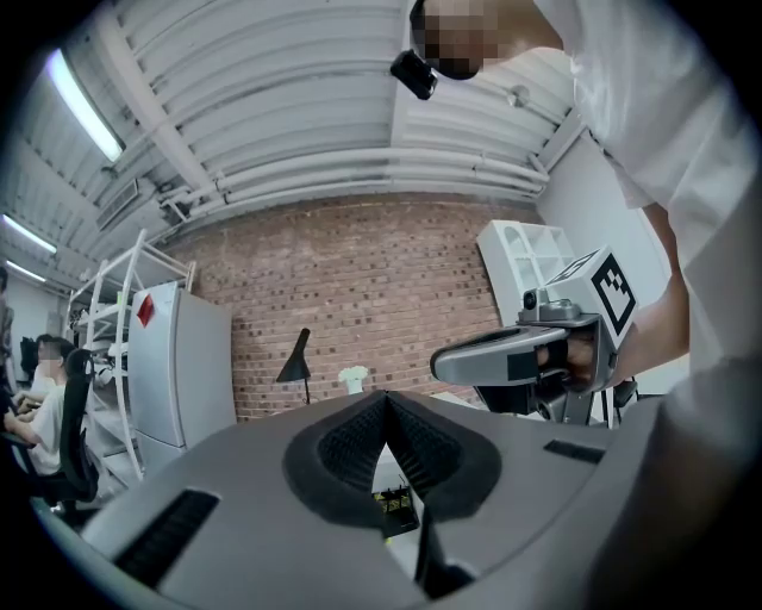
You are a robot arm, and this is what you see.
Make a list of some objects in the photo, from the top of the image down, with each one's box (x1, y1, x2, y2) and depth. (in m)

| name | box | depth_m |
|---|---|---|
| white cube shelf | [477, 220, 575, 326] | 1.129 |
| black desk lamp | [276, 328, 311, 404] | 0.662 |

